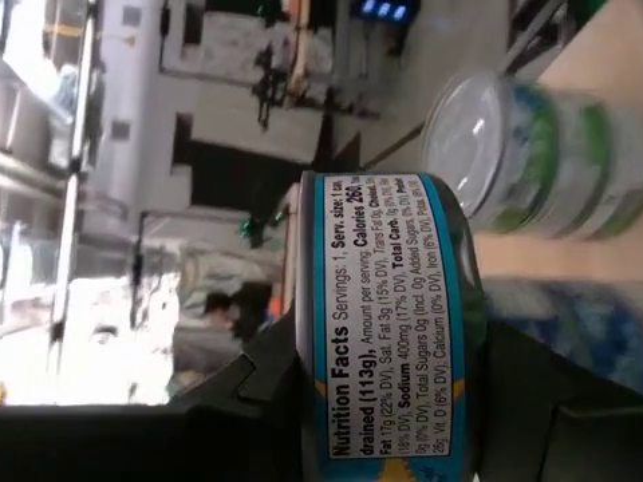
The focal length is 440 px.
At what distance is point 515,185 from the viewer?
0.201m

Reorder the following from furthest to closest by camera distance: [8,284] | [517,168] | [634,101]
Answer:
[8,284]
[634,101]
[517,168]

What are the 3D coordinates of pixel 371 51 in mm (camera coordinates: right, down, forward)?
(430, -1612, 3677)

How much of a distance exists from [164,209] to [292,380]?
13.611ft

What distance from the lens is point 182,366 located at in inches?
145.98

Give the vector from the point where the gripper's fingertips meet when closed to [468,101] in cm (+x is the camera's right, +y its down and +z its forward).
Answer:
(6.2, -9.3, 11.5)

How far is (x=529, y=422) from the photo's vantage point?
0.201ft

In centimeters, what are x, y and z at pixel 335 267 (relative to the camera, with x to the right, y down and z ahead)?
(0.3, 0.5, 8.5)

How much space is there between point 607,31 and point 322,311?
28.5 centimetres

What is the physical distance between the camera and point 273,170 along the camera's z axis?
399.4 centimetres

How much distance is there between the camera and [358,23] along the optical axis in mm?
3646

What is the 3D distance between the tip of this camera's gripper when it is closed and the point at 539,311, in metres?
0.071

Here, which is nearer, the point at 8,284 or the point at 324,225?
the point at 324,225

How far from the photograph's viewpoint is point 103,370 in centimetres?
382.9

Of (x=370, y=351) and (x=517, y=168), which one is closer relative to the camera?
(x=370, y=351)

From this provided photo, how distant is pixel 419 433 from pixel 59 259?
452.5cm

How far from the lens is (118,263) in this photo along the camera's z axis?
3957 millimetres

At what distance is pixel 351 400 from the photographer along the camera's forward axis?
0.077m

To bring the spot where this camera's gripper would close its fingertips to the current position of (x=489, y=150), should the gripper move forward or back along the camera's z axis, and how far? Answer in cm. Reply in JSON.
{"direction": "forward", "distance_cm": 9.4}

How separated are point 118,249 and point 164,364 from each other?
1112mm

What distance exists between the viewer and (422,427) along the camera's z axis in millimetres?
78

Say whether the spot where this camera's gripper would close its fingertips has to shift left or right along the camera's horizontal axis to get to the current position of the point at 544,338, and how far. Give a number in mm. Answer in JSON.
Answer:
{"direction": "right", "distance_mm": 59}

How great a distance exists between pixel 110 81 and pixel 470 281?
4.441 m

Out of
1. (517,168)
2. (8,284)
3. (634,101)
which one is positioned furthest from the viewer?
(8,284)

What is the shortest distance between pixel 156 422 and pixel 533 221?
220 mm

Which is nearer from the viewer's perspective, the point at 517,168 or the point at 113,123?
the point at 517,168

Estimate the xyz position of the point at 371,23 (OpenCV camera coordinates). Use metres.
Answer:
(0.427, -1.837, 3.644)
